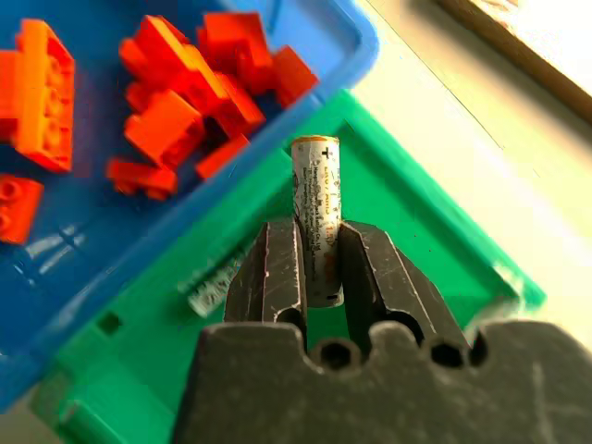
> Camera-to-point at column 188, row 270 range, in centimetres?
13.2 centimetres
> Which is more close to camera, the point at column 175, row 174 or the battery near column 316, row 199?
the battery near column 316, row 199
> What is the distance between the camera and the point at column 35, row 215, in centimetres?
17.3 centimetres
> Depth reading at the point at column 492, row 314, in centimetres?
15.4 centimetres
